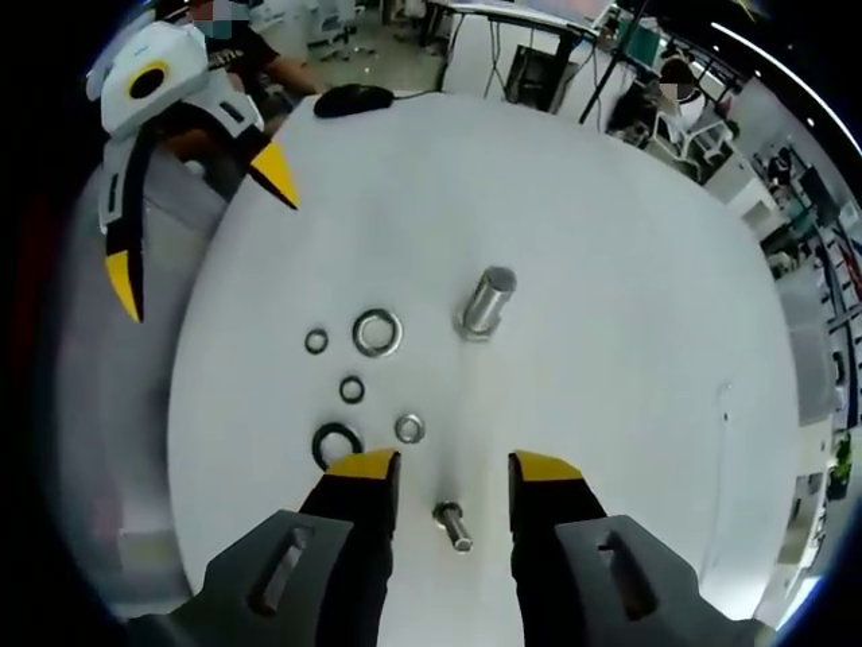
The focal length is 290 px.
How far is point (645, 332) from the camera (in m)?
0.227
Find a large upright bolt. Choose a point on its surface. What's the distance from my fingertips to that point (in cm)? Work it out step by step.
Where the fingertips would meet: at (450, 459), depth: about 12.5 cm
Large upright bolt: at (484, 299), depth: about 15.9 cm
Forward = object depth - fingertip depth = 15.9 - 12.5 = 3.4 cm
Right of the fingertips: about 2.0 cm
Down from the fingertips: about -7.8 cm
Distance = sqrt(forward^2 + right^2 + down^2) = sqrt(3.4^2 + 2.0^2 + (-7.8)^2) = 8.7 cm
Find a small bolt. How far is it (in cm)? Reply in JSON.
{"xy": [451, 525], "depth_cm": 12.9}
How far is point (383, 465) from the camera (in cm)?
9.3
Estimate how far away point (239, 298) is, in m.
0.192
